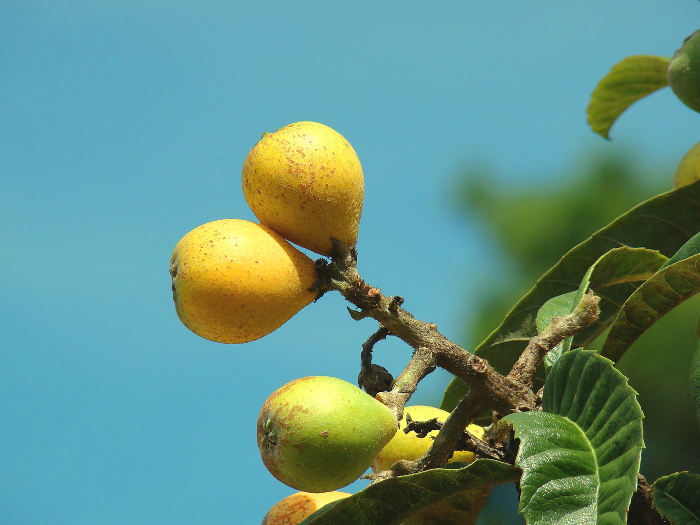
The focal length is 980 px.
[request] Could you tell me the width of the ripe yellow fruit seen at (238, 281)?
A: 0.018 m
B: 0.037 m
[reply] B
[request] From this vantage point, how far off is the fruit cluster seen at (262, 254)?
A: 0.294 m
B: 0.078 m
C: 0.151 m
[reply] A
[request] how long is the fruit cluster seen at (262, 254)
A: 0.042 m
B: 0.074 m
[reply] B
